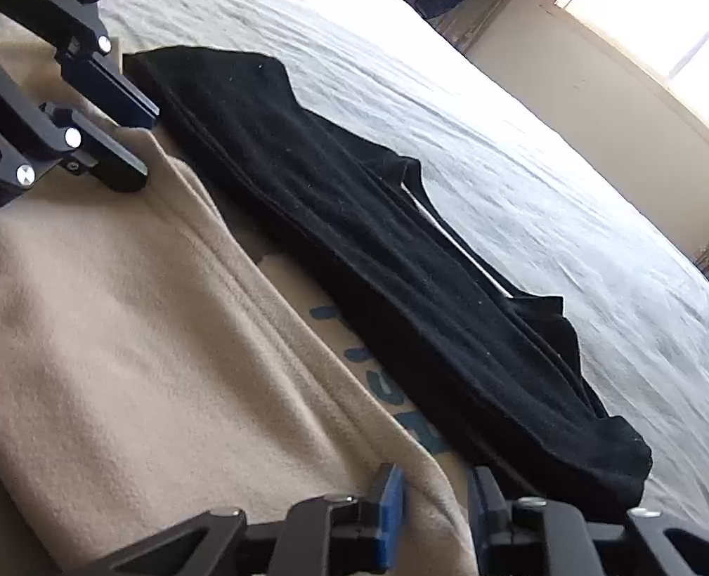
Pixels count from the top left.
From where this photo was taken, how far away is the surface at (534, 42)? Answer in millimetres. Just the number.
2300
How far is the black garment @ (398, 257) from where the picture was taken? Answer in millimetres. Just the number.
261
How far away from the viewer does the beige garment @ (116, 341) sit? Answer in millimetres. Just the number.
135
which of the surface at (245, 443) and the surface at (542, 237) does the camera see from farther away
surface at (542, 237)
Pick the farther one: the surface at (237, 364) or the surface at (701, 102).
surface at (701, 102)
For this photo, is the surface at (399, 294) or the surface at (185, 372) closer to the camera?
surface at (185, 372)
